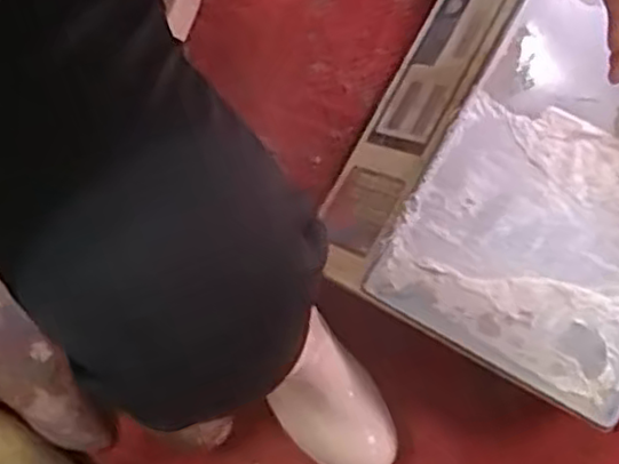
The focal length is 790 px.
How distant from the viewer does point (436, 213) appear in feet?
2.161

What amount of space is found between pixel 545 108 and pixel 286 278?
0.388m

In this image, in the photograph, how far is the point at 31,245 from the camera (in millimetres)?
367

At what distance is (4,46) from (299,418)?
0.432m

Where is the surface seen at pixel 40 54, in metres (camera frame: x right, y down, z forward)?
(-0.130, -0.086, 0.378)

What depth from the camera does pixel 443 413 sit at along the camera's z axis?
73.9cm

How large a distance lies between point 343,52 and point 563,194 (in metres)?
0.266

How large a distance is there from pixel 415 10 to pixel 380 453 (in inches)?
16.85

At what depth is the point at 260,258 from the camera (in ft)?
1.224

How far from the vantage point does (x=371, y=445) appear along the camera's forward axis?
693 millimetres

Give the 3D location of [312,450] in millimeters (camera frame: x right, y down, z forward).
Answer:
(3, 194, 711)

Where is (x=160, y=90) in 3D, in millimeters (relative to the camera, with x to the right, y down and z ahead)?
(-75, -72, 393)

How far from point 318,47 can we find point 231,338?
48.9cm

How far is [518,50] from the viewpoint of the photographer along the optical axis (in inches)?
26.58

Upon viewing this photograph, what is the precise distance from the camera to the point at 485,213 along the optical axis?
0.656 meters

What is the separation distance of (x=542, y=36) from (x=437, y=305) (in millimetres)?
252

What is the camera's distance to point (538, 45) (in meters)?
0.671

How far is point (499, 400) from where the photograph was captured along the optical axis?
2.439ft
